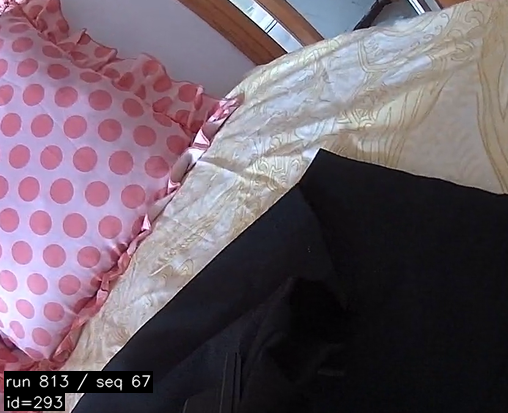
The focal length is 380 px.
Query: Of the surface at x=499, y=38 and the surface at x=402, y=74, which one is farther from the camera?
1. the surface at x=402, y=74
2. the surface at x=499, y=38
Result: 1
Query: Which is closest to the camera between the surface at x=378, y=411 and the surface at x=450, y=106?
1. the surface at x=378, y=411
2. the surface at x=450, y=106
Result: 1
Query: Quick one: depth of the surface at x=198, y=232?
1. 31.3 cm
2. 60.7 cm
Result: 1
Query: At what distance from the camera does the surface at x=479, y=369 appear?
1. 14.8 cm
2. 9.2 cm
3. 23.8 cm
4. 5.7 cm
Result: 2
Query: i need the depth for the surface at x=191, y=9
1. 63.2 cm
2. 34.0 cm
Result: 1
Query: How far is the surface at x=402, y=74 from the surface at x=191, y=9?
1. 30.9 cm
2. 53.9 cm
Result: 2
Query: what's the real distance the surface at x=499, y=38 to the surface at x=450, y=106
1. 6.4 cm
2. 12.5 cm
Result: 1
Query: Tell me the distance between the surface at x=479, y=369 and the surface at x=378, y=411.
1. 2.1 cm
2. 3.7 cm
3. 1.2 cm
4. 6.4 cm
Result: 2
